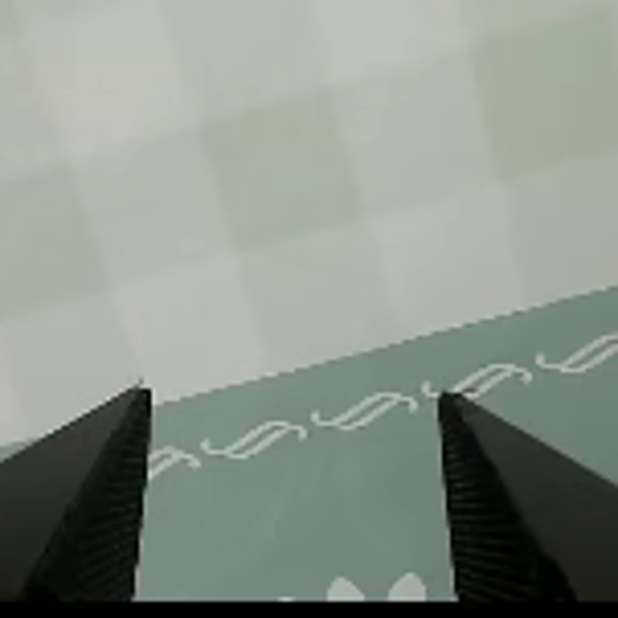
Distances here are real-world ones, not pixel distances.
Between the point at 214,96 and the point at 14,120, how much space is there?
0.057 m

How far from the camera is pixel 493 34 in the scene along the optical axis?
0.863ft

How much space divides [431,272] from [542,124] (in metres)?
0.051

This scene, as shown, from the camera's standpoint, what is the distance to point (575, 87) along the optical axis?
0.266 m

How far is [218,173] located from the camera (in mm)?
276

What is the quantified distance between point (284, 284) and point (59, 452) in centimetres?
18.8

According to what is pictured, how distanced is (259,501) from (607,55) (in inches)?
6.41

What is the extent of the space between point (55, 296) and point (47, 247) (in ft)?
0.048

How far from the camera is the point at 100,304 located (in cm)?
28.7

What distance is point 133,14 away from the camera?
0.869 feet

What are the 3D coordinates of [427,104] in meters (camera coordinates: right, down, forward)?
(0.033, -0.056, 0.269)

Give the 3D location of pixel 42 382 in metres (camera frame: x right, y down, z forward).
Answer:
(-0.079, 0.022, 0.294)

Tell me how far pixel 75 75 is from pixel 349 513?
15.1cm

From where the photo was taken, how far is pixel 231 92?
269 millimetres

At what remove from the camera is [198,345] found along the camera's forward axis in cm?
28.9

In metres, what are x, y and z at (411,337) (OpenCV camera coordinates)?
(0.030, 0.008, 0.286)

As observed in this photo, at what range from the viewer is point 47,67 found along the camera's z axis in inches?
10.62

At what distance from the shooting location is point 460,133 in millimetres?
270
